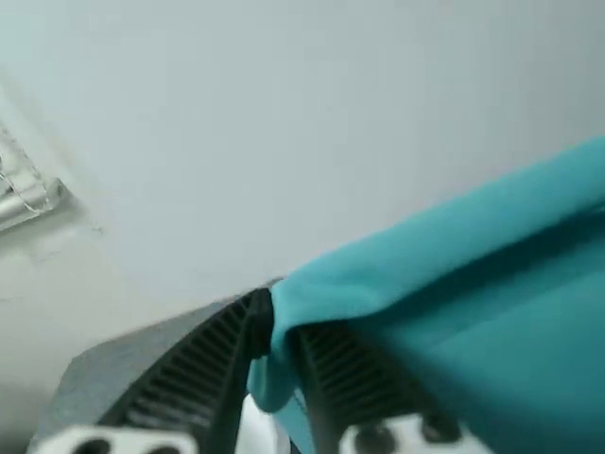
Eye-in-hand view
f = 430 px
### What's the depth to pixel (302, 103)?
52.8 cm from the camera.

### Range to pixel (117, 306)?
Estimated at 68.1 cm.

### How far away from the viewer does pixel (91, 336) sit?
Somewhere near 71.2 cm.

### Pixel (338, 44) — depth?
49.5 cm from the camera.

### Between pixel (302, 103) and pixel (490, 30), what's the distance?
Best guess: 23.4 cm.

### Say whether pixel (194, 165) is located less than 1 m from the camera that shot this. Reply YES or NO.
YES

